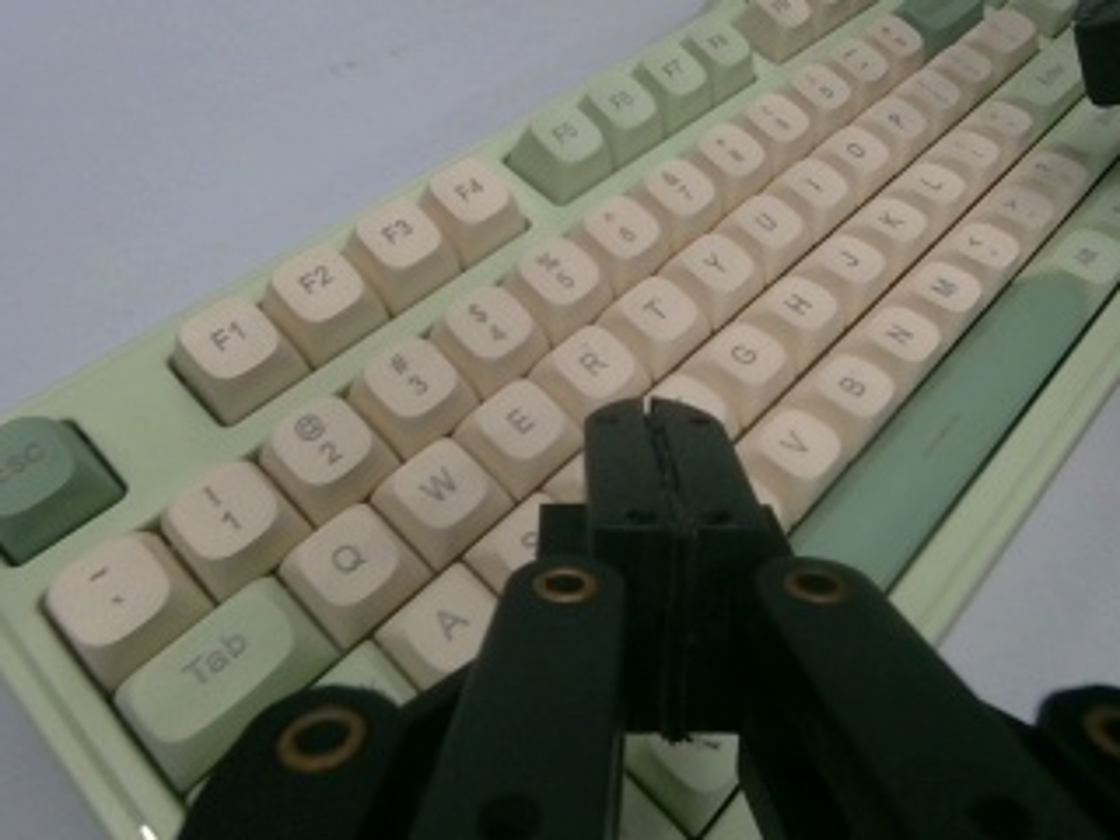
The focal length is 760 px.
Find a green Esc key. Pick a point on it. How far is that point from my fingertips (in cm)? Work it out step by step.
Where the fingertips would meet: pixel (632, 471), depth ≈ 11.4 cm
Green Esc key: pixel (29, 481), depth ≈ 11.8 cm
Ahead = object depth − fingertip depth = 11.8 − 11.4 = 0.4 cm
Right of the fingertips ≈ -9.4 cm
Down from the fingertips ≈ 0.2 cm
Distance = √(ahead² + right² + down²) = √(0.4² + (-9.4)² + 0.2²) = 9.4 cm
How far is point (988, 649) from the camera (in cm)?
15.0
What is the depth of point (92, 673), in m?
0.11
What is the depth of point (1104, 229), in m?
0.18
